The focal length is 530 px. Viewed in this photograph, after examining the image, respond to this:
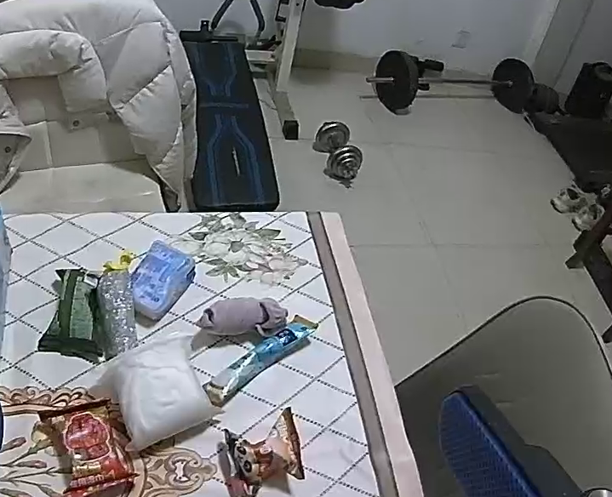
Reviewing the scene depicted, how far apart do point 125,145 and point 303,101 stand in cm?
125.1

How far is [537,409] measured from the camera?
0.624 metres

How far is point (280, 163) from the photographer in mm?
1939

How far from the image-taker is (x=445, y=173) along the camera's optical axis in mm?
2148

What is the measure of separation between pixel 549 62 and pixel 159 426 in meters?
2.978

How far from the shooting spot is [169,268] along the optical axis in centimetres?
62.6

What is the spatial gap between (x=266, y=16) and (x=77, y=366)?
6.559 feet

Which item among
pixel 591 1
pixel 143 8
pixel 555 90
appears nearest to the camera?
pixel 143 8

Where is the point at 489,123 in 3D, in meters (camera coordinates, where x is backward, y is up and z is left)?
(-2.540, 0.628, -0.964)

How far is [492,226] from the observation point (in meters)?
1.995

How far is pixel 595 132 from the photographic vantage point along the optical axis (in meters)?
2.713

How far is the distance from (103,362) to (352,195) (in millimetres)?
1450

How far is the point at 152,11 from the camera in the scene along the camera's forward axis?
984mm

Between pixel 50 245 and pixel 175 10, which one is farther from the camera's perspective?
pixel 175 10

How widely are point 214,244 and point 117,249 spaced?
0.133m

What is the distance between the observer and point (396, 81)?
230.0 cm

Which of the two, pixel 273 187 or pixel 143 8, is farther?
pixel 273 187

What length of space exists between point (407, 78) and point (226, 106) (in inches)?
34.57

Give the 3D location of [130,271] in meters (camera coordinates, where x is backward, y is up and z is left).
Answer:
(-0.651, -0.031, 0.226)

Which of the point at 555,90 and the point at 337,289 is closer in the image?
the point at 337,289

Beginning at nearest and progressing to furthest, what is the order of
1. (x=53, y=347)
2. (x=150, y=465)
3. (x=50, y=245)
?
1. (x=150, y=465)
2. (x=53, y=347)
3. (x=50, y=245)

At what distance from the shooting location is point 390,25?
7.851 ft

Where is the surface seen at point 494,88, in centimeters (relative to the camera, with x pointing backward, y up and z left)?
(-274.7, 88.4, -109.6)
